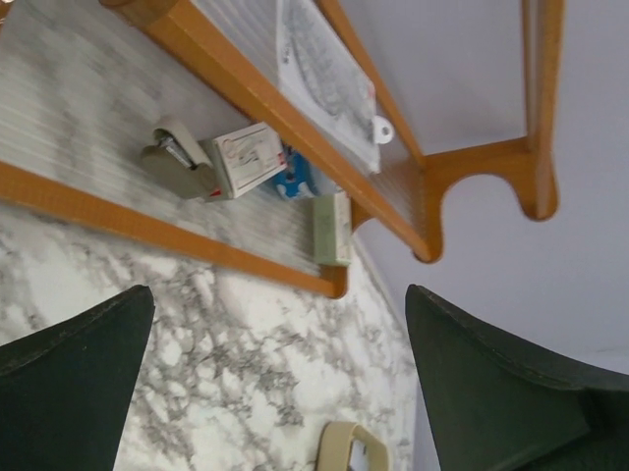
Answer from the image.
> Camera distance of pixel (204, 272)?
About 0.398 meters from the camera.
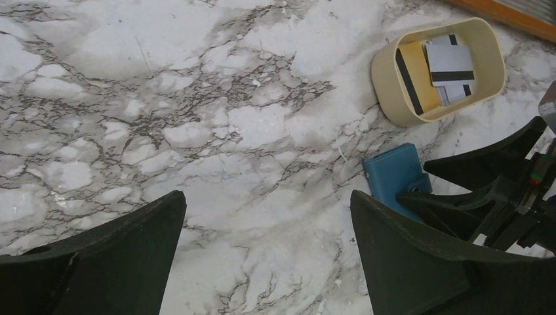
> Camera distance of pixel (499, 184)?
About 0.207 meters from the camera.
